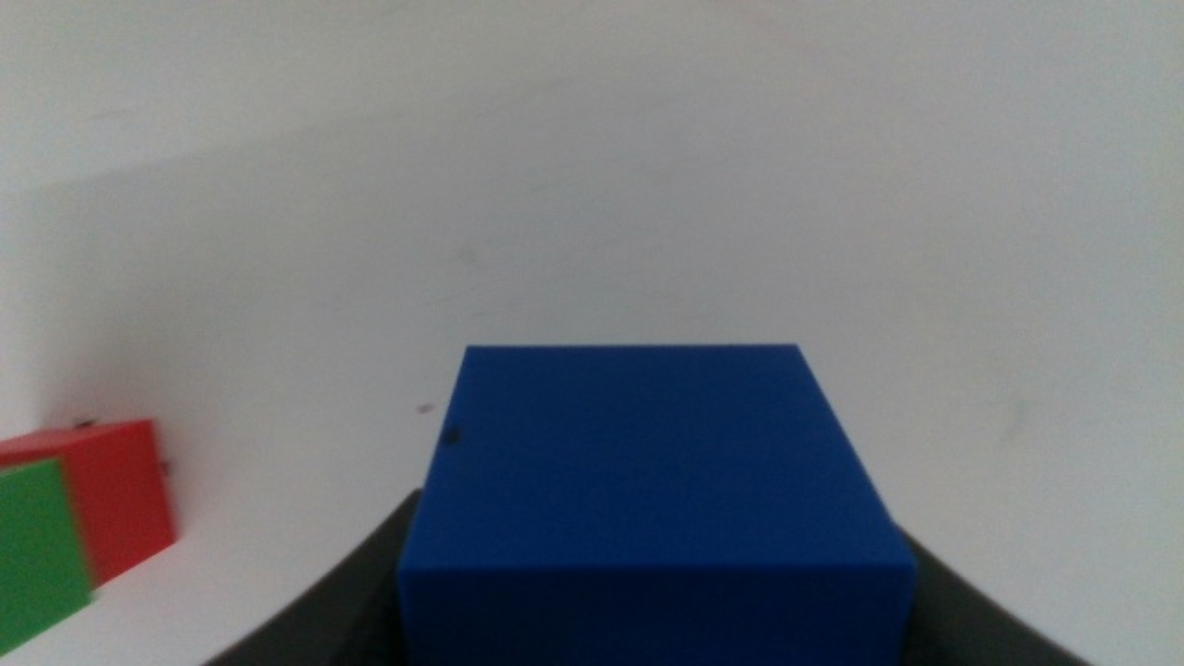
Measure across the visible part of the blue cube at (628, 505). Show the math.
True size ≈ 5.8 cm
Edge pixels: (419, 505), (883, 505)
Apparent size = 883 − 419 = 464 px
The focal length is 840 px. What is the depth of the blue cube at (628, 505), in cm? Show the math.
Distance = focal length × true size ÷ apparent size = 840 × 5.8 ÷ 464 = 10.5 cm
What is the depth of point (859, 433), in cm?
29.0
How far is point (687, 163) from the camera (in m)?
0.284
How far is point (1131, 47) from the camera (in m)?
0.272
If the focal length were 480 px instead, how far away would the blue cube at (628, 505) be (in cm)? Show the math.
Distance = focal length × true size ÷ apparent size = 480 × 5.8 ÷ 464 = 6.0 cm
